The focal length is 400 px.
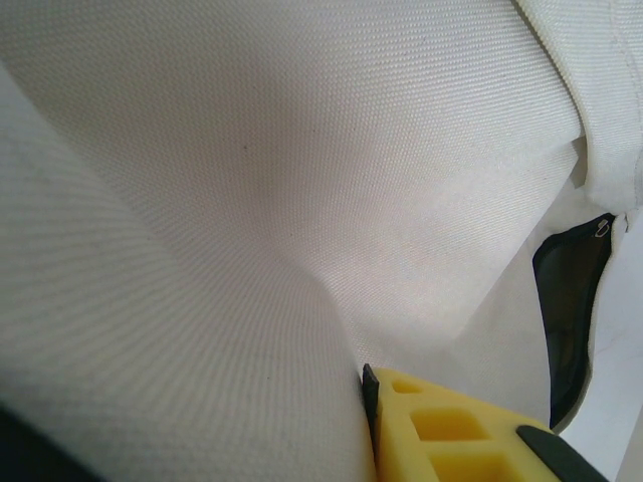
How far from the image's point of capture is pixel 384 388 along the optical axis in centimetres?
7.9

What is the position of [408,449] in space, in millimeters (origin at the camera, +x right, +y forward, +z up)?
(13, 59, -32)

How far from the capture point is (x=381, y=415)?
0.073 meters

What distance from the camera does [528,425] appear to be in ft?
0.211

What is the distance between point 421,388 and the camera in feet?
0.256

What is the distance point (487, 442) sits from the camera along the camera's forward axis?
0.196ft

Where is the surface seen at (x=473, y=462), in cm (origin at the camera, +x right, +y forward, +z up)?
(2.3, 5.9, -3.4)

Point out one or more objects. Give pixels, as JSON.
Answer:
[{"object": "cloth", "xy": [302, 181]}]

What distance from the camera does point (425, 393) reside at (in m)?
0.076

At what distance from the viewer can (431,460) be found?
58mm

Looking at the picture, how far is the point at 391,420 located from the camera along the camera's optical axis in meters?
0.068
